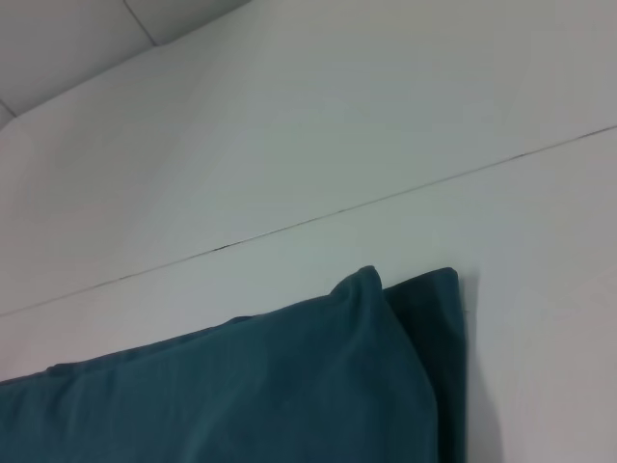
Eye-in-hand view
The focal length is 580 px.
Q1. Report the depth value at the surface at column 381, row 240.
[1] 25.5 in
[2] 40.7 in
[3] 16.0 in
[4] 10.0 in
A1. 3

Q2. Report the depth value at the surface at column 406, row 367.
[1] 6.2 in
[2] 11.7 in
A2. 2

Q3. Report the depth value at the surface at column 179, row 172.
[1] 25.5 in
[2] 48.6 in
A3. 1

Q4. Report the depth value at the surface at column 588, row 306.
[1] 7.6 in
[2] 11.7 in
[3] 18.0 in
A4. 2

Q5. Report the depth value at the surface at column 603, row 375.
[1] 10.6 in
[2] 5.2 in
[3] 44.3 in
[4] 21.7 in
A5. 1

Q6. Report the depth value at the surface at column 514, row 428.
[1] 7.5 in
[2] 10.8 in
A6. 2

